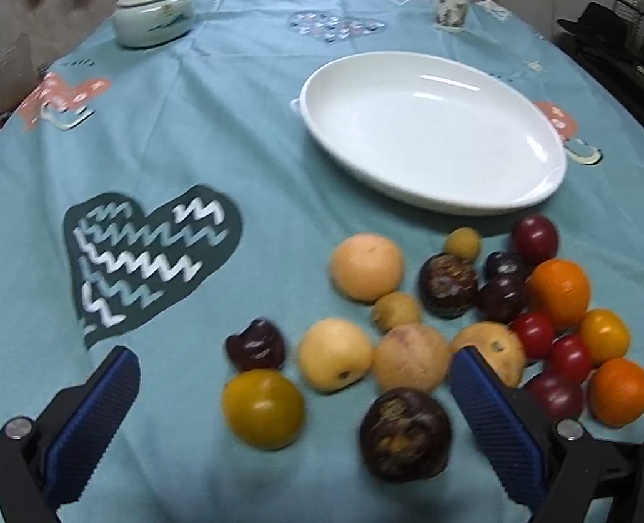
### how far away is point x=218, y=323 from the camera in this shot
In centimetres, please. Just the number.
22.0

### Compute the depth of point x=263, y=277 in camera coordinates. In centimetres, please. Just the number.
24.2

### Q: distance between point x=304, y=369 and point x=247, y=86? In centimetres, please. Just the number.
33.2

